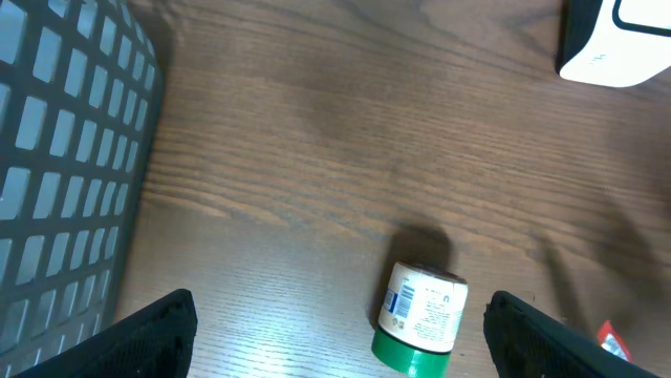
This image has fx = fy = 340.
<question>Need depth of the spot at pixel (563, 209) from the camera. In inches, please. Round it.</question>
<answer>14 in.</answer>
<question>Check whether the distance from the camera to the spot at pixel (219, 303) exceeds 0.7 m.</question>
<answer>No.</answer>
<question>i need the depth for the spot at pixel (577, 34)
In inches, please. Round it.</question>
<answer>13 in.</answer>
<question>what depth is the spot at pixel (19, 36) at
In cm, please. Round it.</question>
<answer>16 cm.</answer>
